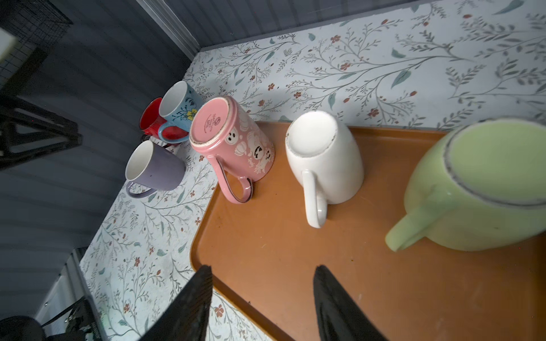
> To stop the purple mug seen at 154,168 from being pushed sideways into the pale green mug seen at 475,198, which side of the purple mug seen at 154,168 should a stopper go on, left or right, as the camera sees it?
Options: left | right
right
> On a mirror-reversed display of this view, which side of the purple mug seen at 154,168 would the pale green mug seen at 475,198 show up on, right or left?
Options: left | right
left
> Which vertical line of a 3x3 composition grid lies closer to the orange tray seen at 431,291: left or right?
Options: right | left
right
